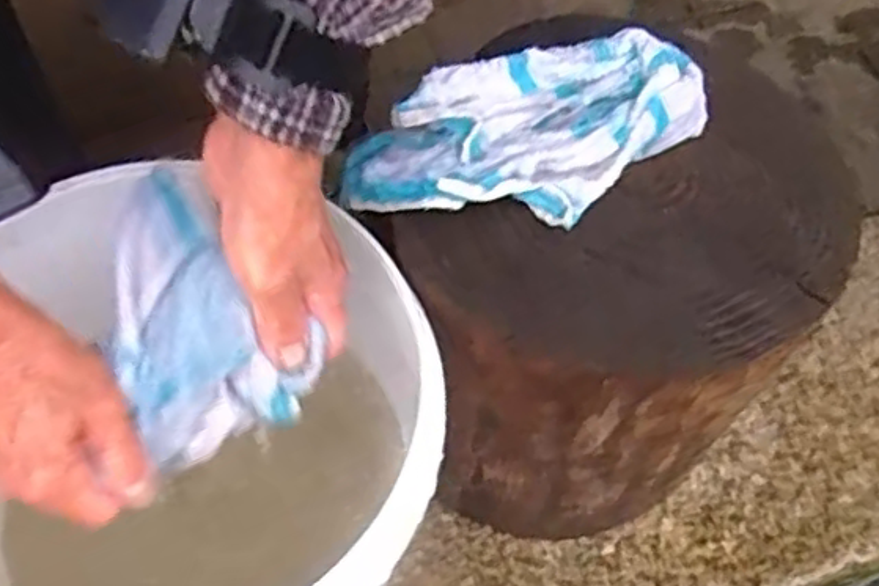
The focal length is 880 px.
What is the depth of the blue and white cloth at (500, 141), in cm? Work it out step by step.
Edges: (340, 177), (707, 107)
True span ≈ 20.1 cm
Apparent span = √((707 - 340)² + (177 - 107)²) = 374 px
Depth = focal length · true span / apparent span = 880 · 20.1 / 374 = 47.3 cm
